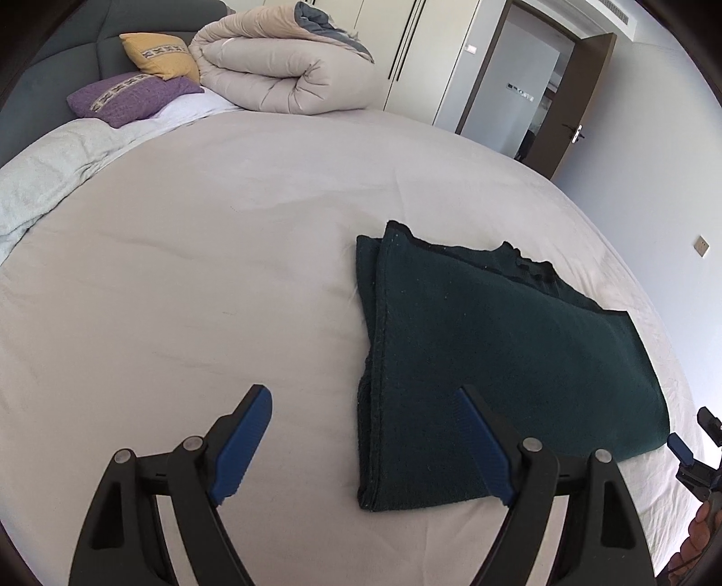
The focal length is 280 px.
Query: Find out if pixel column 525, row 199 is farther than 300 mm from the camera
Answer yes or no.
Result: Yes
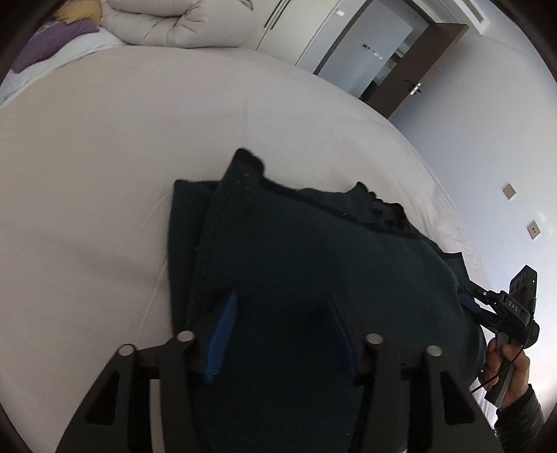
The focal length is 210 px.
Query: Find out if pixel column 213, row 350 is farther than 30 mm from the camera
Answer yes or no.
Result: Yes
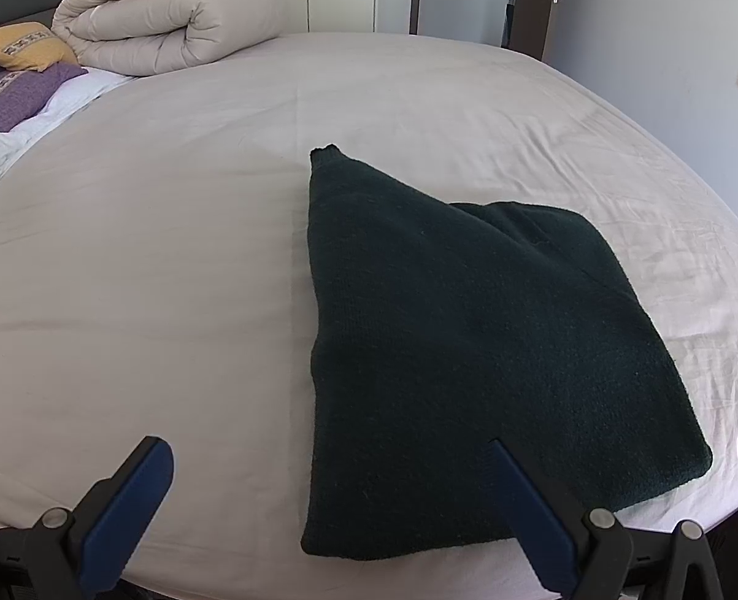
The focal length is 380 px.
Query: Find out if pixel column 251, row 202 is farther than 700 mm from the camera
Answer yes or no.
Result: No
